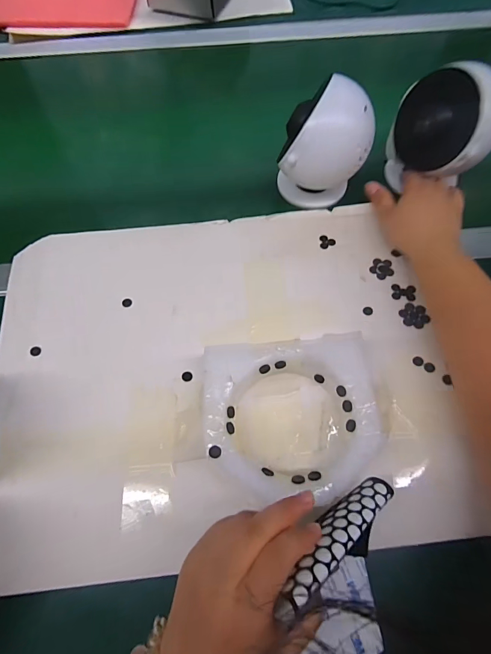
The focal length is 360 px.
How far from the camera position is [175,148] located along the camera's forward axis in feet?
3.70

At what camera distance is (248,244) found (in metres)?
0.41

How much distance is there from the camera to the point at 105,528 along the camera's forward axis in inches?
11.78

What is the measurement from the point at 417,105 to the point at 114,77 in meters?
0.94

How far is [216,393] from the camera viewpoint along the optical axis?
12.13 inches

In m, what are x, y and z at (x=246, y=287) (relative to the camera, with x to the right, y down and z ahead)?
(0.001, -0.043, 0.393)

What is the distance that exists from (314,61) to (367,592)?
1.14 metres

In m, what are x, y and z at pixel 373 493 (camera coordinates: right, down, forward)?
(0.094, 0.122, 0.264)

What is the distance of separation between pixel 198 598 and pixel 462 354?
27.7cm

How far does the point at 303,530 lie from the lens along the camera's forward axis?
0.721 feet

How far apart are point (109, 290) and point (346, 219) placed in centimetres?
28.3

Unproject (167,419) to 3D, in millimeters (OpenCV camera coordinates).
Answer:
(-73, 87, 336)

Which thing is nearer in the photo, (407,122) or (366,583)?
(366,583)

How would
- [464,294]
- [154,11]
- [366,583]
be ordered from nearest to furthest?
[366,583]
[464,294]
[154,11]

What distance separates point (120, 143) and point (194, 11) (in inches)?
23.72

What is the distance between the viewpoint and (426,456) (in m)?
0.32

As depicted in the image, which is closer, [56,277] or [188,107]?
[56,277]

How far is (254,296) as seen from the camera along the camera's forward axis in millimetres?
387

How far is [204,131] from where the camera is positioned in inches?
42.77

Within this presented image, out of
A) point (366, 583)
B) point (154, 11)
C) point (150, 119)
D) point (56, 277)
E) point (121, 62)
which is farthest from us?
point (150, 119)

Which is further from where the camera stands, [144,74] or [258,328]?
[144,74]

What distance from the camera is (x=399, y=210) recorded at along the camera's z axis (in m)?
0.39

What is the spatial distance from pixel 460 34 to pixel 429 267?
723 millimetres
